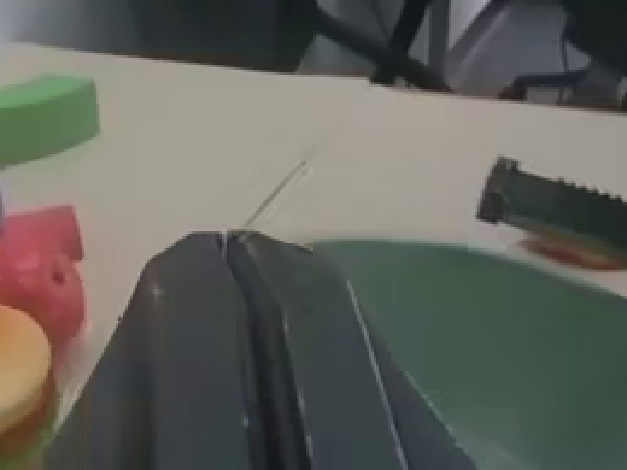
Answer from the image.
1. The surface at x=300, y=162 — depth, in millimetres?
Somewhere near 683 mm.
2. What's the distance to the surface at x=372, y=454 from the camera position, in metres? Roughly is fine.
Somewhere near 0.06 m.
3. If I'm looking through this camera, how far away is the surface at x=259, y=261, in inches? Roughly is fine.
Roughly 3 in.
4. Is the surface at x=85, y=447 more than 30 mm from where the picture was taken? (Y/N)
Y
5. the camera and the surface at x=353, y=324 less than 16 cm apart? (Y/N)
Y
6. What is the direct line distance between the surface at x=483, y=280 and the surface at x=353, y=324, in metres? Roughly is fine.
Roughly 0.19 m in a straight line.
